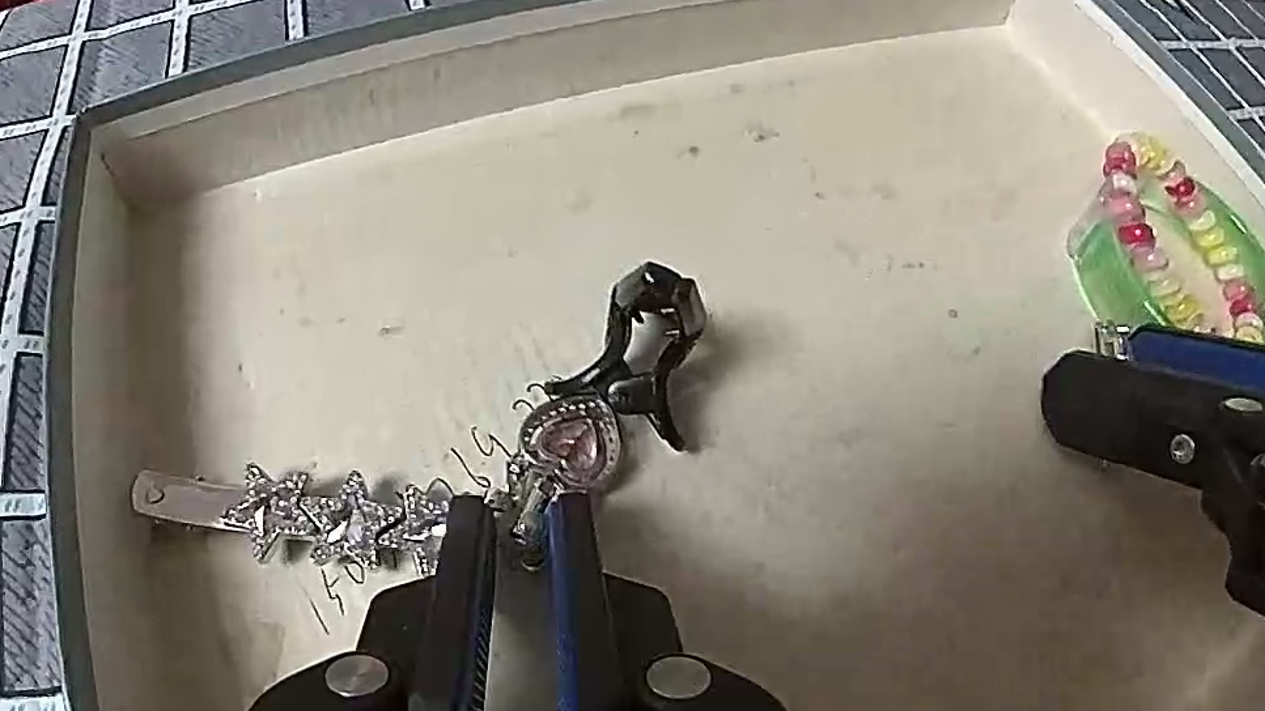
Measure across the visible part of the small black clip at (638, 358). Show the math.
Physical size ≈ 2.7 cm
Opposite edges: (616, 412), (675, 272)
Size in pixels = √((675 − 616)² + (412 − 272)²) = 152 px
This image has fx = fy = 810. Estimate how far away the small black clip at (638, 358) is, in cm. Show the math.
Depth = focal length × physical size / size in pixels = 810 × 2.7 / 152 = 14.4 cm
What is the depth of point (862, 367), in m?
0.15
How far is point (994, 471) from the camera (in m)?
0.14
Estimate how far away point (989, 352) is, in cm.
15.4
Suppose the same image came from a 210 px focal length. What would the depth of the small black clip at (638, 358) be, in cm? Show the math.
Depth = focal length × physical size / size in pixels = 210 × 2.7 / 152 = 3.7 cm
